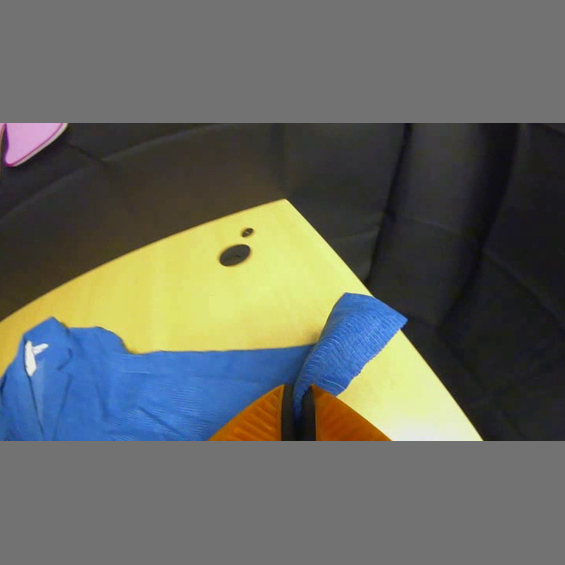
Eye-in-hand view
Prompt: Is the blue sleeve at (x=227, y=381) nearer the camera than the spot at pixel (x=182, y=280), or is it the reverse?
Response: It looks like the blue sleeve at (x=227, y=381) is nearer.

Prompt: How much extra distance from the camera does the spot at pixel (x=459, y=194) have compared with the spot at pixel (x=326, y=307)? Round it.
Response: About 0.11 meters further away.

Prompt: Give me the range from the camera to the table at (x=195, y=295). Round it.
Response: Depth: 0.33 meters.

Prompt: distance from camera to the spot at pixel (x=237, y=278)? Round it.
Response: It's roughly 0.34 meters from the lens.

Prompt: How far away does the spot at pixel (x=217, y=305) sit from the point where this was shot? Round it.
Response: Somewhere near 0.31 meters.

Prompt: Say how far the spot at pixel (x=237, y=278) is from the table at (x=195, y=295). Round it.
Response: 0.06 meters

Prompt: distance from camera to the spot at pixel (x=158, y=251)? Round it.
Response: Close to 0.44 meters.

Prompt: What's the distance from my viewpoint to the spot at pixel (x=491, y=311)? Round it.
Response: Close to 0.43 meters.

